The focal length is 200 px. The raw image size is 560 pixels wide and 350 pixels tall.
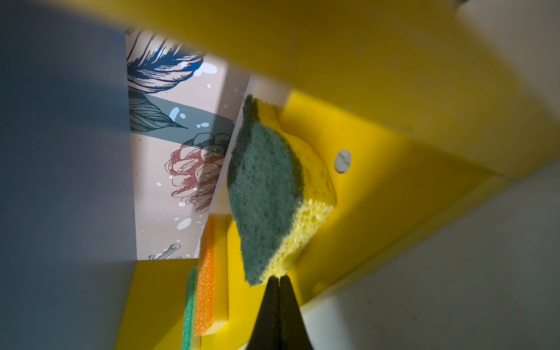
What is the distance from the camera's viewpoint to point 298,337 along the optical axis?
0.199 ft

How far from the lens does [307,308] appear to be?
10.4 centimetres

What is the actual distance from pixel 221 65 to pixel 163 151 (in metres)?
0.214

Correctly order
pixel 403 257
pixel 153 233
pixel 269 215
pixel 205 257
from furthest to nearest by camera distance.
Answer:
1. pixel 153 233
2. pixel 205 257
3. pixel 269 215
4. pixel 403 257

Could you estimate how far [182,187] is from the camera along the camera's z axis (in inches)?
19.27

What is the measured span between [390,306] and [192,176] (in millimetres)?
474

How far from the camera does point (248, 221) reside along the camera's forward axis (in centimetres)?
11.4

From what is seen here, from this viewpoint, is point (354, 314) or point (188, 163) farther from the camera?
point (188, 163)

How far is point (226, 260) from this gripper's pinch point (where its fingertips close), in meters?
0.150

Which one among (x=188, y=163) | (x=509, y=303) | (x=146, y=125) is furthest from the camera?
(x=188, y=163)

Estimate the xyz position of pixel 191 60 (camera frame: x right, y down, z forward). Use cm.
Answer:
(-14.1, -16.6, 31.4)

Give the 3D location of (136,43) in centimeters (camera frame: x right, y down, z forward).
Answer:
(-20.9, -17.6, 28.7)

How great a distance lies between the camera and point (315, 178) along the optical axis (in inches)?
3.47

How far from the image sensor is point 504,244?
0.048 metres

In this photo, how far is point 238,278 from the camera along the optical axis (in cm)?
18.6

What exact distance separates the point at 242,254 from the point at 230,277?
11.5 cm

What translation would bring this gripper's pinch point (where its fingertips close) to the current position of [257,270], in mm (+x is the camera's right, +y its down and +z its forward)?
(-10, -3, 7)

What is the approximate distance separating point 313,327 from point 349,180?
7.5cm

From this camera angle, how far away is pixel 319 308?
3.93 inches

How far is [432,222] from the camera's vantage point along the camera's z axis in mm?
61

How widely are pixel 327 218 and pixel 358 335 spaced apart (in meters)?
0.044

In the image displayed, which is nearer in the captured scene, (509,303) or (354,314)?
(509,303)

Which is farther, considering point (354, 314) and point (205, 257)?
point (205, 257)

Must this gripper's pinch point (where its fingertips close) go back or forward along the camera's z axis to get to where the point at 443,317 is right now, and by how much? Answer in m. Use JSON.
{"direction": "back", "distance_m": 0.038}

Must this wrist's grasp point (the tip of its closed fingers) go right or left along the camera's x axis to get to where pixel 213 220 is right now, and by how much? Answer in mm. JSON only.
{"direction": "left", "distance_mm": 83}

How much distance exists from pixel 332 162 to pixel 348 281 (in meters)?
0.050

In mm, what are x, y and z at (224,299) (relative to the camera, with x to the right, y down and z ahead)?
(-56, 122, 201)
